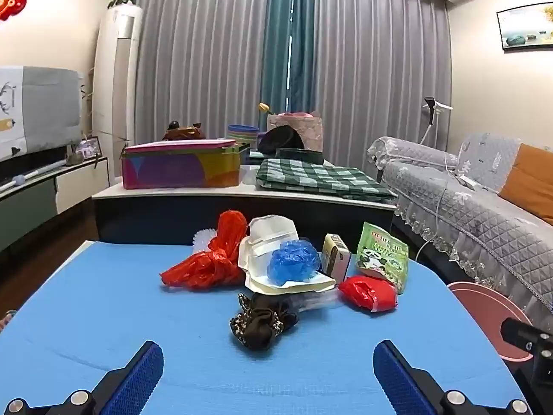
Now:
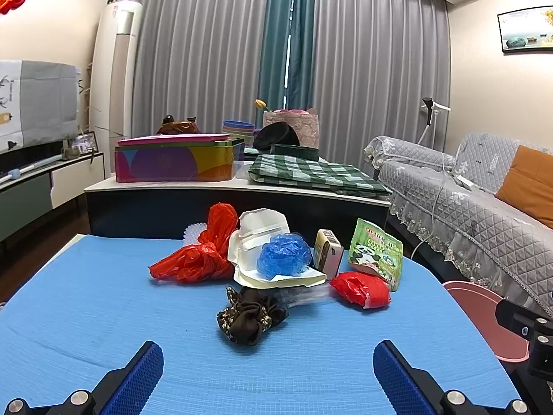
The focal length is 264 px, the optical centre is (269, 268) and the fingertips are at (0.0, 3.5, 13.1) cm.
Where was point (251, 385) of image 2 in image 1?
[265, 388]
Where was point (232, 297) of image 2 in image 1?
[243, 303]
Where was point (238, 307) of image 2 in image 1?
[250, 313]
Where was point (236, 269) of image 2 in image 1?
[246, 275]
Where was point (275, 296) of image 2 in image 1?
[286, 302]
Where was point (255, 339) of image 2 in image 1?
[267, 344]
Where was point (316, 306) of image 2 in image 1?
[325, 311]
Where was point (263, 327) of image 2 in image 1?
[275, 332]
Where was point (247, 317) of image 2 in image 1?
[260, 323]
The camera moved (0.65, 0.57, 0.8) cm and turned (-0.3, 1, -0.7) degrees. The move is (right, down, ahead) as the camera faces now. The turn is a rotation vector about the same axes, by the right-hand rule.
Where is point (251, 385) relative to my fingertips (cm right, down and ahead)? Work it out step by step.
In image 1: (265, 388)
Lens distortion: small
With the camera's turn undone = (265, 388) rotated by (0.3, -1, 0.7) degrees = (259, 386)
Shift in x = 259 - 251 = 8 px, too small to triangulate
Depth by eye ≈ 21.8 cm
Right of the camera ≈ -1.6 cm
Down from the camera ≈ 10.4 cm
Offset = (right, down, depth) - fingertips = (-1.6, 10.4, 21.8) - (0.0, 3.5, 13.1) = (-1.6, 6.9, 8.7) cm
Between the fingers? no
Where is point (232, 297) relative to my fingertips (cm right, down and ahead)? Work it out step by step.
In image 1: (243, 303)
Lens distortion: small
With the camera's turn undone = (243, 303) rotated by (0.3, -1, 0.7) degrees = (238, 301)
Shift in x = 238 - 232 = 6 px, too small to triangulate
Depth by eye ≈ 29.6 cm
Right of the camera ≈ -4.3 cm
Down from the camera ≈ 3.3 cm
Offset = (right, down, depth) - fingertips = (-4.3, 3.3, 29.6) - (0.0, 3.5, 13.1) = (-4.3, -0.2, 16.5) cm
Between the fingers? no
